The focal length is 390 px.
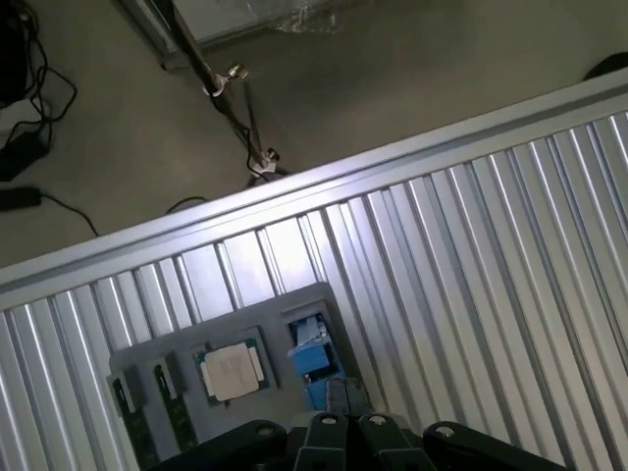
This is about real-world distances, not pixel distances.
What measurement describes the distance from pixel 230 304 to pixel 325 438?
259 mm

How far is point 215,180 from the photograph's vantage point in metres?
1.20

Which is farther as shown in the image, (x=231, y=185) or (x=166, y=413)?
(x=231, y=185)

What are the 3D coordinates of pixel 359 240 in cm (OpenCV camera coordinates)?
(4.2, 0.1, 35.0)

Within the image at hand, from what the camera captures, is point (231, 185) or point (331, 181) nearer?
point (331, 181)

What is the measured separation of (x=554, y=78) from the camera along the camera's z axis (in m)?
1.23

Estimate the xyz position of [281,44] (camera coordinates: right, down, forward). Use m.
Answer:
(-0.103, -0.623, 1.225)

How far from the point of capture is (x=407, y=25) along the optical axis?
1.23 metres

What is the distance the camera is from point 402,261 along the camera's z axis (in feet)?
1.14

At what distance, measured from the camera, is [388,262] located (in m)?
0.35

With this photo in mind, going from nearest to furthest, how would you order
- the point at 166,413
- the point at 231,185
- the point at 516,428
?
the point at 166,413 < the point at 516,428 < the point at 231,185

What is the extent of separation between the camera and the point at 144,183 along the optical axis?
1198 mm

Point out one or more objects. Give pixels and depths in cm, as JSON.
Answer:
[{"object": "disk", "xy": [311, 355], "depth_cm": 18.6}]

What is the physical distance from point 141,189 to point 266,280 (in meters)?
1.00

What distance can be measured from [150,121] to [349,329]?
1119mm

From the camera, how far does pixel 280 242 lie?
1.147ft

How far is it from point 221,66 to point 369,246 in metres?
1.09

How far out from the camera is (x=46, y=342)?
0.34 meters
